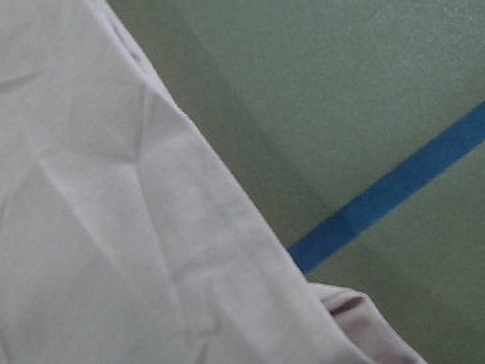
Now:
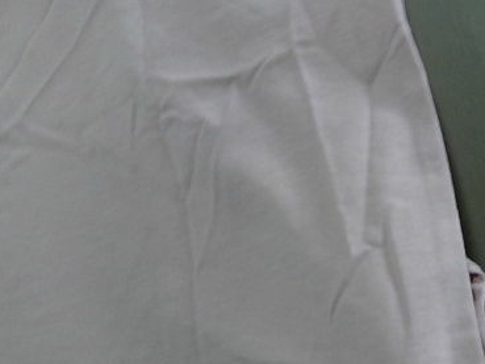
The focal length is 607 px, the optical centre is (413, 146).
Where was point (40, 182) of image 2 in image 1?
out of view
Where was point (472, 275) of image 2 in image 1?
moved
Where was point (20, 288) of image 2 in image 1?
out of view
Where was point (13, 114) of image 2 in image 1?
out of view
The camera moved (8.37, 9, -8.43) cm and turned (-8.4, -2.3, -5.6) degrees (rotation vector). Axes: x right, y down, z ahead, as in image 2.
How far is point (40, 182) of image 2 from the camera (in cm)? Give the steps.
In image 1: out of view, so can't triangulate
Depth ~ 26.3 cm
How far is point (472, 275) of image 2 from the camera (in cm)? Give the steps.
In image 1: it moved, so can't triangulate
Depth ~ 21.5 cm
